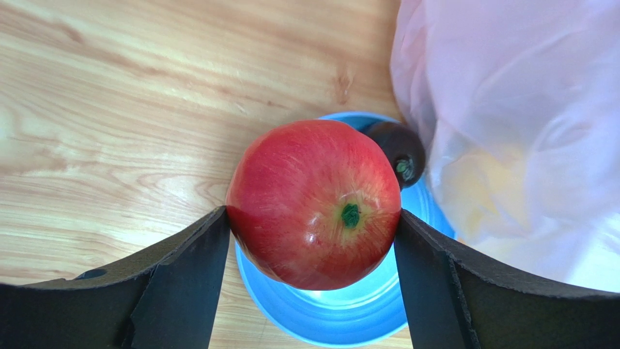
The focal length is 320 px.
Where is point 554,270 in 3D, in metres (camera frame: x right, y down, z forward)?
(0.131, 0.051, 0.169)

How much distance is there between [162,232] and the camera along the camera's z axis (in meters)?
0.250

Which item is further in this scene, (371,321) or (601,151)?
(371,321)

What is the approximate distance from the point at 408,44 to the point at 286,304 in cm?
23.8

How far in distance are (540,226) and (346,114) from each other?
0.497ft

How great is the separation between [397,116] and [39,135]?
29.0 cm

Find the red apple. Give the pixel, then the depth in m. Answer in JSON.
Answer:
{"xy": [306, 182], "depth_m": 0.113}

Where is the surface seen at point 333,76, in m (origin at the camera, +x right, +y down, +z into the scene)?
(0.017, -0.091, 0.282)

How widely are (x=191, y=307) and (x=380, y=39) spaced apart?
0.277 m

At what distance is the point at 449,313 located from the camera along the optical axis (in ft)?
0.286

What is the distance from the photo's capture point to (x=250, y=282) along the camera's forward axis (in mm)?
245

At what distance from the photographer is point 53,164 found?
0.227 meters

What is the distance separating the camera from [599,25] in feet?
0.481

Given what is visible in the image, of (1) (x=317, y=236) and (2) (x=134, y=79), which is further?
(2) (x=134, y=79)

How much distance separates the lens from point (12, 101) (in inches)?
8.64

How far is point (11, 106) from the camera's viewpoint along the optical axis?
22.0 cm

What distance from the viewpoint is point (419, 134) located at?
0.269 m

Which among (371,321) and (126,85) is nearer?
(126,85)
